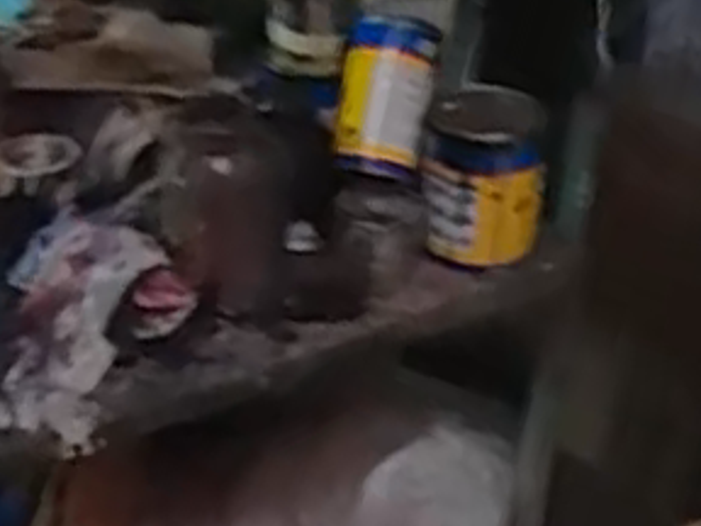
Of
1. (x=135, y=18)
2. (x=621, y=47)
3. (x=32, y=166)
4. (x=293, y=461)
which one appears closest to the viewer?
(x=621, y=47)

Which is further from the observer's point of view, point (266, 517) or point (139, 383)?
point (266, 517)

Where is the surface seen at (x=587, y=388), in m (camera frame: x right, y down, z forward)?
(0.225, 0.119, 1.305)

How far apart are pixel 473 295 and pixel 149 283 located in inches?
11.09

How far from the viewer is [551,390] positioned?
1.33 meters

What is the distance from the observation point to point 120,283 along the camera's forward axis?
43.34 inches

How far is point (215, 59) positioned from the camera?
4.172 feet

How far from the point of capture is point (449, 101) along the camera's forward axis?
1.16 m

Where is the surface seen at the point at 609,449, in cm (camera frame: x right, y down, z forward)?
(24.6, 17.7, 130.9)

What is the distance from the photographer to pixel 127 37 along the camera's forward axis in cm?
131.8

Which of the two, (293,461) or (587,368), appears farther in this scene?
(293,461)

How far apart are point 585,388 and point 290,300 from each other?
327 millimetres

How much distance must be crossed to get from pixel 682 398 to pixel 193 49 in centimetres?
54.9

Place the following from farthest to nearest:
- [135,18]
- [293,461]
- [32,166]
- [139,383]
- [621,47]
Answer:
[293,461]
[135,18]
[32,166]
[139,383]
[621,47]

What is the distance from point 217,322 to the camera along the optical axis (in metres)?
1.13

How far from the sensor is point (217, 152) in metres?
1.03

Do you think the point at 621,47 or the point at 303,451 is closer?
the point at 621,47

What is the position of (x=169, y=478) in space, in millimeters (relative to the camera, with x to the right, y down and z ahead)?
(-207, 246, 1586)

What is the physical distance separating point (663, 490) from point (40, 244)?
0.61m

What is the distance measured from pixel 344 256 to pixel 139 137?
0.21 metres

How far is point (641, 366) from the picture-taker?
4.118 ft

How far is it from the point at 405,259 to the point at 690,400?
0.943 ft

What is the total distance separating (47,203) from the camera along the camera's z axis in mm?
1168
